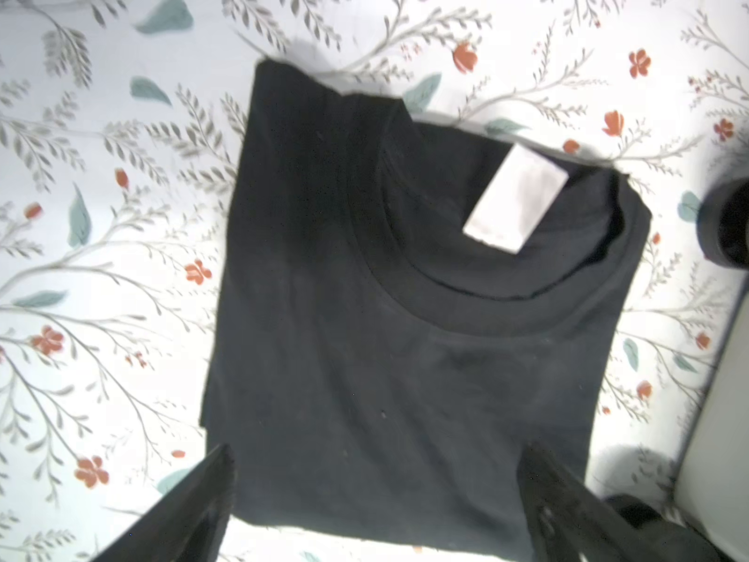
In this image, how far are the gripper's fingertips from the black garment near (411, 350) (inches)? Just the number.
3.5

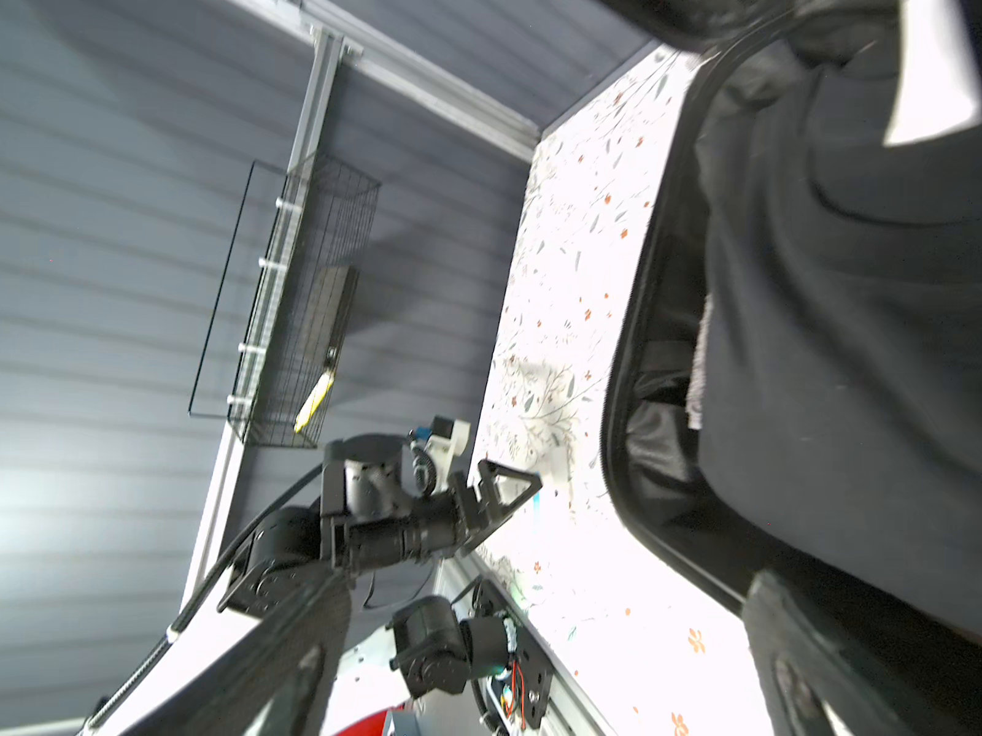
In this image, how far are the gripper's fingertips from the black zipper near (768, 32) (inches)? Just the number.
13.0

